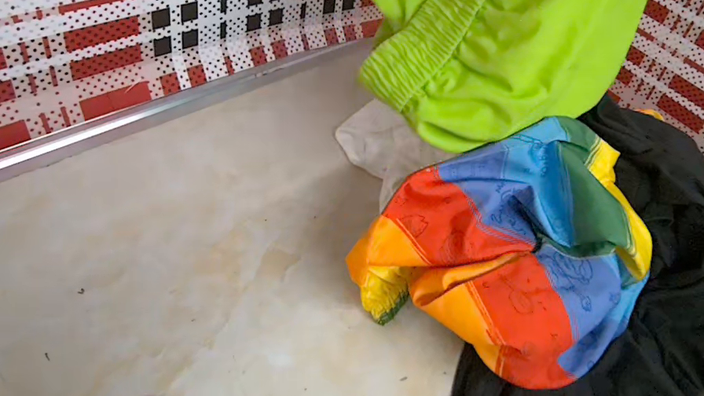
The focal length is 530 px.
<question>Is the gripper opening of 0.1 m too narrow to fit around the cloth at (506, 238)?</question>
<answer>Yes.</answer>
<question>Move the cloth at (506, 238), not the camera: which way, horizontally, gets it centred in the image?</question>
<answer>Left.</answer>
